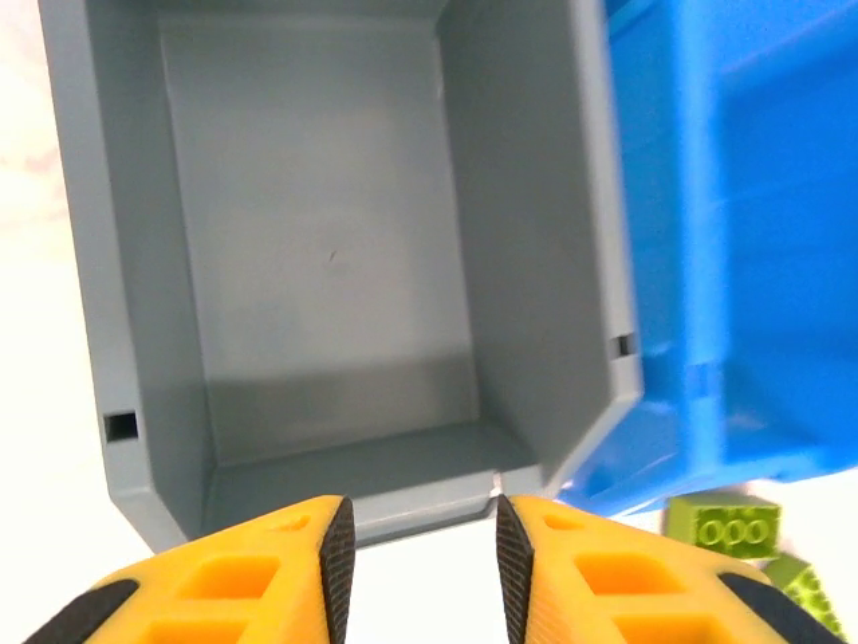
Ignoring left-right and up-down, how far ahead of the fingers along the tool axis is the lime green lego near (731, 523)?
That'd be 14.6 centimeters.
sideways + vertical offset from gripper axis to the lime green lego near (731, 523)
17.4 centimeters to the right and 15.8 centimeters down to line up with the lime green lego near (731, 523).
